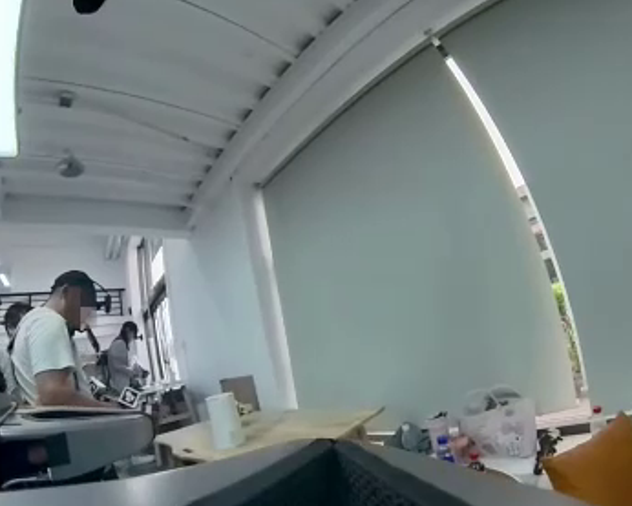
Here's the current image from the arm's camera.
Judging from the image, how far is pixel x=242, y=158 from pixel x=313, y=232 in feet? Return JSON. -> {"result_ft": 3.1}
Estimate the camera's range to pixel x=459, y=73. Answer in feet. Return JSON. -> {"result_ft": 4.2}
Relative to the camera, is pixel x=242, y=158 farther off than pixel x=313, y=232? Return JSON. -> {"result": true}
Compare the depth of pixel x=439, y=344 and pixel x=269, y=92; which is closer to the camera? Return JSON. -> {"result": "pixel x=439, y=344"}
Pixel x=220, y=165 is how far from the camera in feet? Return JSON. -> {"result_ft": 8.2}
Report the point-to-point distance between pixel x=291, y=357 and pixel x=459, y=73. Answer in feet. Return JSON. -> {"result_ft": 7.2}
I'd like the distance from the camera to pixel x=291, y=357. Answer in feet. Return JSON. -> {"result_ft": 6.9}
